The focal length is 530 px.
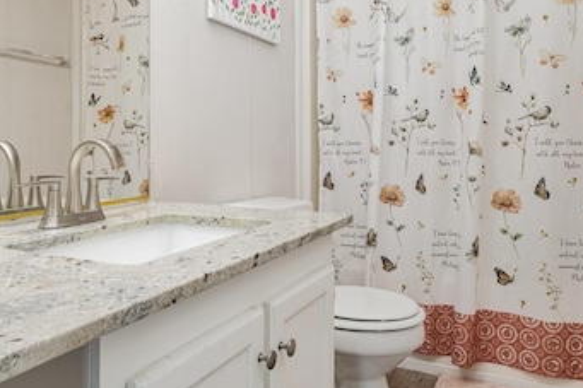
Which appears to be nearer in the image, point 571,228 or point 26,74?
point 26,74

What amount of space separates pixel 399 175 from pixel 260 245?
1512 mm

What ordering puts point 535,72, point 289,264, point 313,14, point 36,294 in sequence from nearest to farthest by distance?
1. point 36,294
2. point 289,264
3. point 535,72
4. point 313,14

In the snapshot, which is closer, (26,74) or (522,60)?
(26,74)

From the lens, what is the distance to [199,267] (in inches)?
31.1

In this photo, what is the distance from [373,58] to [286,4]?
470 mm

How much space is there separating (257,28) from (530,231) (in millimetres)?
1358

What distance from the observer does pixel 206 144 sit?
177 centimetres

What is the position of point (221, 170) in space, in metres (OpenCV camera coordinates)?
(-0.25, -0.09, 1.86)

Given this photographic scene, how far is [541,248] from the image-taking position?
2172mm

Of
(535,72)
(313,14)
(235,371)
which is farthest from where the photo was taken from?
(313,14)

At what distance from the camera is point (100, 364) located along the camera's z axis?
0.62 meters

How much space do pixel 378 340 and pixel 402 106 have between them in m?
1.05

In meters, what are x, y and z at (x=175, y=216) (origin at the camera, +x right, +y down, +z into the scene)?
(-0.30, 0.05, 1.35)

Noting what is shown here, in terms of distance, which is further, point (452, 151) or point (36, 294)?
point (452, 151)

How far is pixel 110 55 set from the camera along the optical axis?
135 centimetres

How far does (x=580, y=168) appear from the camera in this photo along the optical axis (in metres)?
2.08

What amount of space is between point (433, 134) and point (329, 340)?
128cm

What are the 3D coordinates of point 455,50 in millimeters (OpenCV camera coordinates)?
(695, -613, 2230)

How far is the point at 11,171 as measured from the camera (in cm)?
110

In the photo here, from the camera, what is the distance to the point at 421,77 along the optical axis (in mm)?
2302

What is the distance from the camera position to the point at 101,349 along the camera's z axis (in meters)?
0.62

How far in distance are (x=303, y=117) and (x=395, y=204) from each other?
592mm
